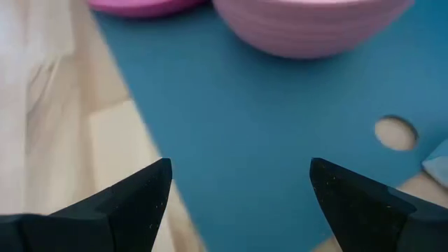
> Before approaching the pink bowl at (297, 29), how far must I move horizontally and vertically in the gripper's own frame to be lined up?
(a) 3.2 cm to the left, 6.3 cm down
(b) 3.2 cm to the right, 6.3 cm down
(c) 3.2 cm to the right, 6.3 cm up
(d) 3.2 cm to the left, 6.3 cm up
c
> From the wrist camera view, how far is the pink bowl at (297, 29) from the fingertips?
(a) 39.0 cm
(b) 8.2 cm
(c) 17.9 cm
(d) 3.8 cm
b
